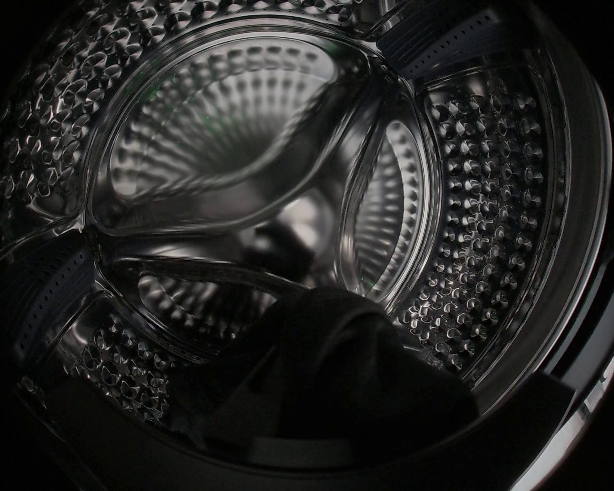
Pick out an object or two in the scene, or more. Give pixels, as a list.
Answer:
- dark drum (269,160)

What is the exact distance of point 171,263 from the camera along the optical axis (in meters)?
0.142
